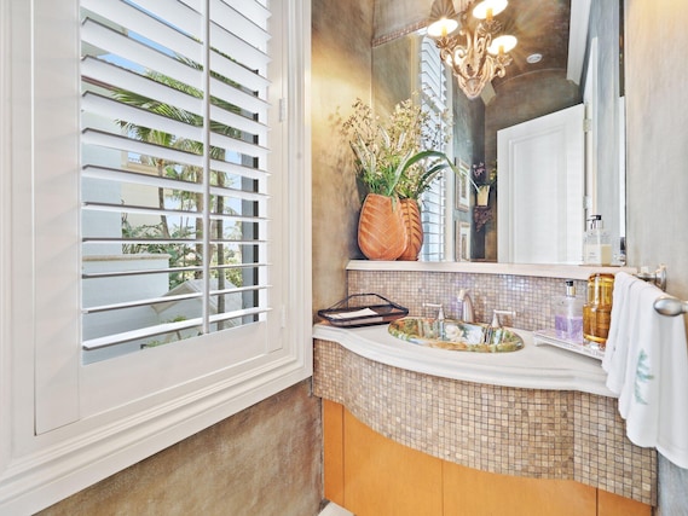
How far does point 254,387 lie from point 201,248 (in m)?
0.48

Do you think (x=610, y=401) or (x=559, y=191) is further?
(x=559, y=191)

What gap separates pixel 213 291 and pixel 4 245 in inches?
16.8

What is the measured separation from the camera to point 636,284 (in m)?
0.63

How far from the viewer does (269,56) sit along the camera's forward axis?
1.16 meters

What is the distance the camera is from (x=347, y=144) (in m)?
1.56

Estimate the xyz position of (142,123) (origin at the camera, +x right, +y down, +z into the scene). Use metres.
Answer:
(-0.47, -0.31, 0.82)

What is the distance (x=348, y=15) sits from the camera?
160 cm

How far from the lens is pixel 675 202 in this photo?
66cm

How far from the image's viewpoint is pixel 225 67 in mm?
1008

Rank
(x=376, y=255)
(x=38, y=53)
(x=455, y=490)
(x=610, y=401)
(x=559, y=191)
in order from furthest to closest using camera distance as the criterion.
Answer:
(x=376, y=255)
(x=559, y=191)
(x=455, y=490)
(x=610, y=401)
(x=38, y=53)

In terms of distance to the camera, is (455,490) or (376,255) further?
(376,255)

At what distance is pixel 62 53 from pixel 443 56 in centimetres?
139

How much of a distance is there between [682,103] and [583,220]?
67 centimetres

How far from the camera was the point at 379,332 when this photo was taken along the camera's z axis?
4.12 feet

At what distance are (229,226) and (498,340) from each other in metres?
0.95

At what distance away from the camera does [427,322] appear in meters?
1.37

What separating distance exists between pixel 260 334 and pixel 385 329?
0.45 m

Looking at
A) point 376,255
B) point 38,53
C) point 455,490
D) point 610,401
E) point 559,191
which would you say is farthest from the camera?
point 376,255

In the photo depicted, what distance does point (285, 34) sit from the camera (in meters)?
1.24

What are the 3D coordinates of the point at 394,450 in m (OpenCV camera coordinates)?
(0.17, 0.65, 1.21)

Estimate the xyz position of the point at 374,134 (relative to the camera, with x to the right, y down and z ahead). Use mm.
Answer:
(136, -553, 1590)

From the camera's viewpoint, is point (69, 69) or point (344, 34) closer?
point (69, 69)
